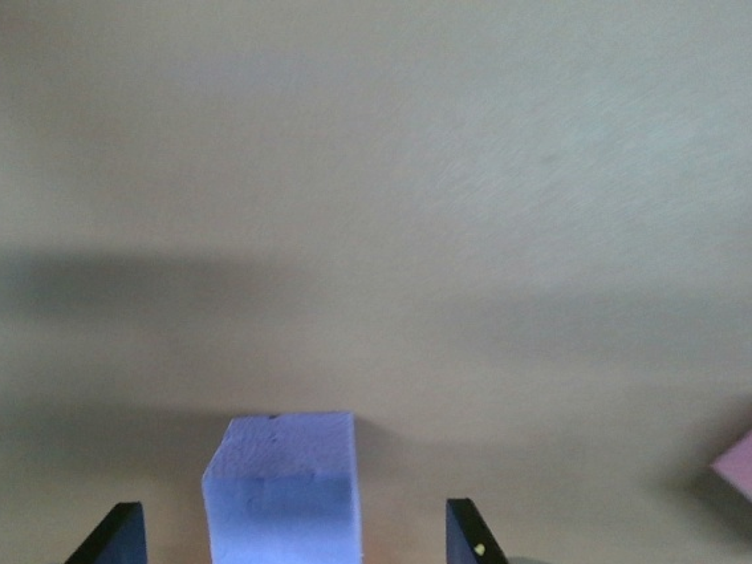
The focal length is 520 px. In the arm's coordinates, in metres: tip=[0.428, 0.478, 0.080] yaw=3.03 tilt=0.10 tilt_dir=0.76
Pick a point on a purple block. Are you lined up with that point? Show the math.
Purple block: pixel (285, 510)
Where the gripper would land: (303, 476)
Error right in the picture ≈ -0.006 m
Error up in the picture ≈ -0.012 m
Picture right, in the arm's axes = (cos(yaw), sin(yaw)) = (cos(3.03), sin(3.03)) = (-0.994, 0.111)
Picture up, in the arm's axes = (-sin(yaw), cos(yaw)) = (-0.111, -0.994)
Move = error right × picture right + error up × picture up = -0.006 × (-0.994, 0.111) + (-0.012) × (-0.111, -0.994) = (0.007, 0.011) m
Goal = tip + move = (0.428, 0.478) + (0.007, 0.011) = (0.435, 0.489) m
Distance to move = √(0.007² + 0.011²) = 0.013 m
Lined up (within 0.02 m)? 0.013 < 0.02, so yes
